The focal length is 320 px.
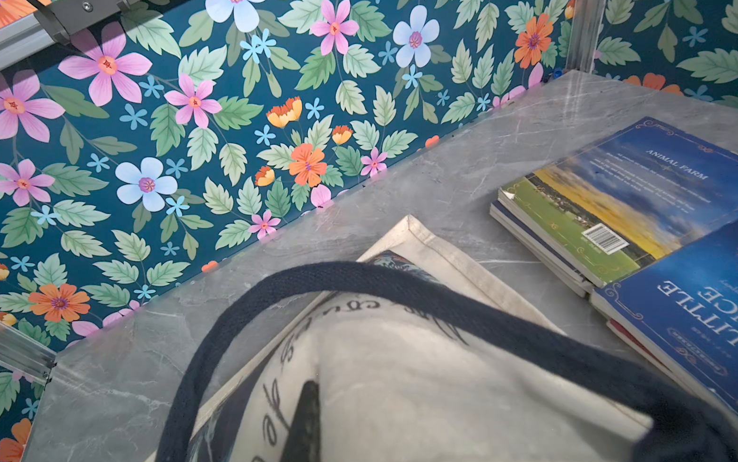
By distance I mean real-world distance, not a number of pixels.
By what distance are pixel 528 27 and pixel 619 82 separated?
17.6 centimetres

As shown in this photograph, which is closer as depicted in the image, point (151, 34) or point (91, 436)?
point (151, 34)

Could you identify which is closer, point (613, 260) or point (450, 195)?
point (613, 260)

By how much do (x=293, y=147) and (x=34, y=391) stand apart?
620 mm

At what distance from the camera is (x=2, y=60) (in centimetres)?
29.2

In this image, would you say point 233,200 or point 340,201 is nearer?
point 233,200

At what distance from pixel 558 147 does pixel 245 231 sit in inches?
21.32

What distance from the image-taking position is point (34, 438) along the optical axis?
41.4cm

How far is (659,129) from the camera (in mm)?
423

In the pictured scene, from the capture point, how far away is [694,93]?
0.57 meters

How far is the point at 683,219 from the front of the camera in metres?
0.35

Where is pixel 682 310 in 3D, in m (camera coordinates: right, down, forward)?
(0.264, 0.062, 0.313)

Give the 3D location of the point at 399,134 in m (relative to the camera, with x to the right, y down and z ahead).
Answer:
(0.052, -0.171, 0.602)

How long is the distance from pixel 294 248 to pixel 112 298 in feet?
1.13

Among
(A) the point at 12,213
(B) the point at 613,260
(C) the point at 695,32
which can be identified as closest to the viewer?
(B) the point at 613,260

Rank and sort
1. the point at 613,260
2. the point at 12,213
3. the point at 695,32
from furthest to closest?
the point at 695,32 > the point at 12,213 > the point at 613,260

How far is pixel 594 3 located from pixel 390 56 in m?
0.38

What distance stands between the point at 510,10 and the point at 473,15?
0.08m

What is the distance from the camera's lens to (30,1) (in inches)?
10.32

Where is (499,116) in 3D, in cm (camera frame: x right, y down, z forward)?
(24.2, -20.6, 63.2)

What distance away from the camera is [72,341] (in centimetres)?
53.3

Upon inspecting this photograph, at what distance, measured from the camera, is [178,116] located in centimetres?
42.5

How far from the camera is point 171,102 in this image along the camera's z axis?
0.41 meters
